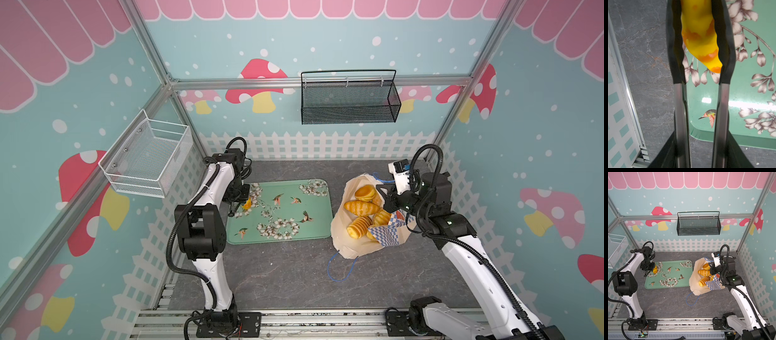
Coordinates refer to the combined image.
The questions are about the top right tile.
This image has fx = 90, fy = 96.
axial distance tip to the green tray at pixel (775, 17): 97 mm.
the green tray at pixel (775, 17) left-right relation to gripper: Right.
